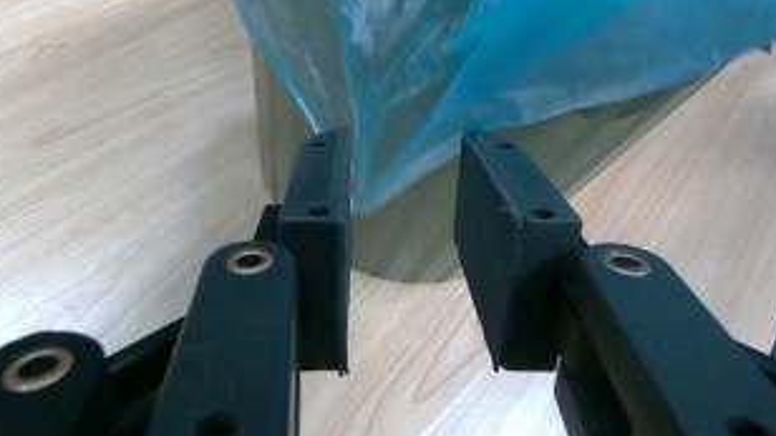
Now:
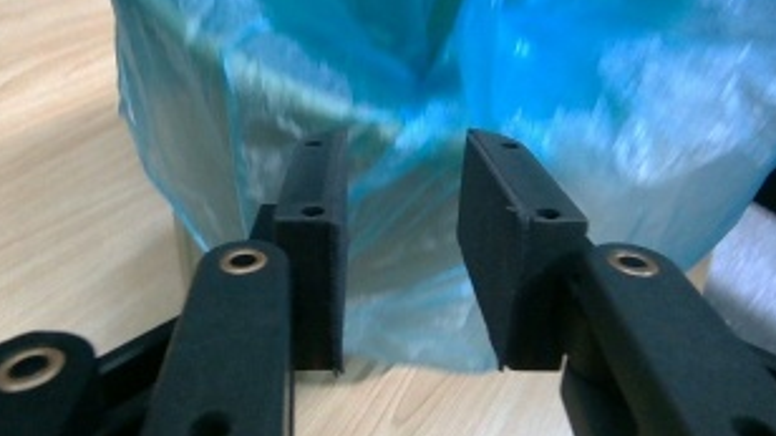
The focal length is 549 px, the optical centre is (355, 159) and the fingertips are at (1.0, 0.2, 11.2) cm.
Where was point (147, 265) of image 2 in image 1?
[226, 152]
